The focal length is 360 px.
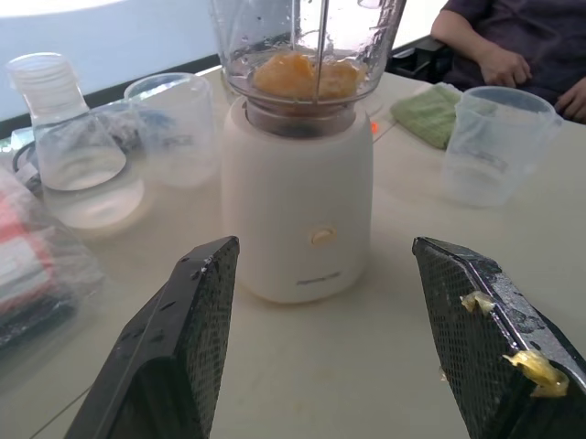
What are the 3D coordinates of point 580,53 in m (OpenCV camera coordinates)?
(0.704, -0.400, 0.861)

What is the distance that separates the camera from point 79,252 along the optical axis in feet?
1.071

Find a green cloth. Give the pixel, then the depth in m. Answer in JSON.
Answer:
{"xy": [430, 111], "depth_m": 0.550}

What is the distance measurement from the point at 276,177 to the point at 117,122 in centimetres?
32.8

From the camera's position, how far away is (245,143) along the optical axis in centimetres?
24.6

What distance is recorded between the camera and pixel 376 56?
0.690ft

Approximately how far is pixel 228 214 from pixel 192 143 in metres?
0.166

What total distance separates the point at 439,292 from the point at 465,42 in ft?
3.606

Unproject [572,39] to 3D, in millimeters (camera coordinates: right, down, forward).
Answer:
(682, -432, 860)

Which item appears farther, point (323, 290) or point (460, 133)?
point (460, 133)

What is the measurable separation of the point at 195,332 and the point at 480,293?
0.053 meters

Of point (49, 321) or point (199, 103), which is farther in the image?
point (199, 103)

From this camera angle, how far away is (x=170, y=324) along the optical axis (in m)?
0.063

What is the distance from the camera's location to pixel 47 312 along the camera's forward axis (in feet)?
0.972

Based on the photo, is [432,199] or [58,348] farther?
[432,199]

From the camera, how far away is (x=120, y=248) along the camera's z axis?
1.202 ft

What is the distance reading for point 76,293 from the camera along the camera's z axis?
30.9cm

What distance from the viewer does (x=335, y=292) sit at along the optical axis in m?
0.312
